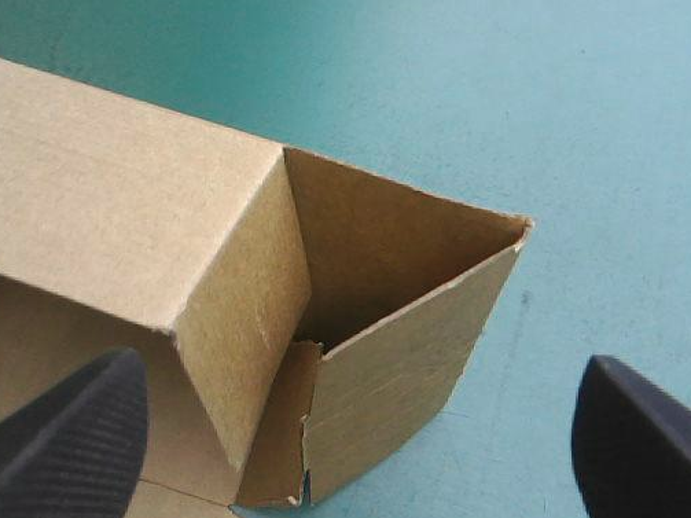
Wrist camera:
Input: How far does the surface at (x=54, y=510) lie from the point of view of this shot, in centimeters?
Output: 9.1 cm
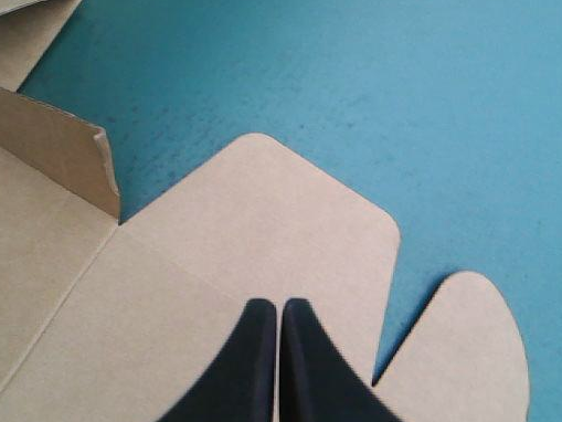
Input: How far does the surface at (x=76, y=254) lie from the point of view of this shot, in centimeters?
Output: 32.8 cm
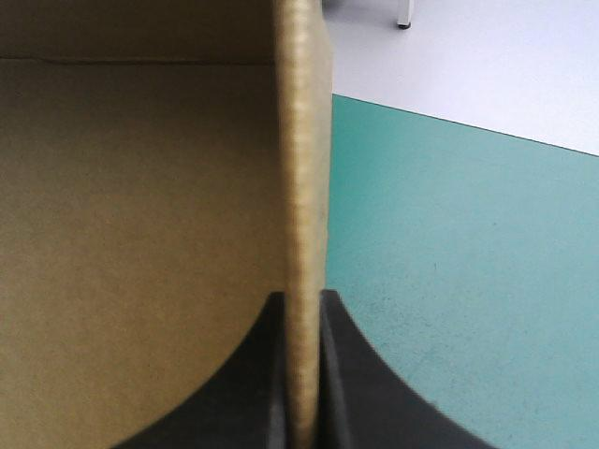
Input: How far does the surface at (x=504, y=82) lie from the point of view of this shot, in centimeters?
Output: 63.9 cm
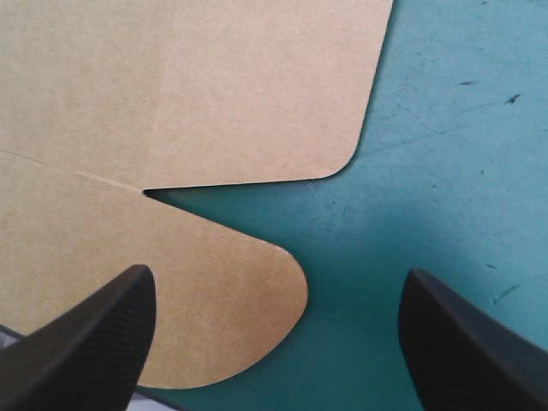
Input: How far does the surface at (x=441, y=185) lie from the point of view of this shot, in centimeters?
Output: 17.6 cm
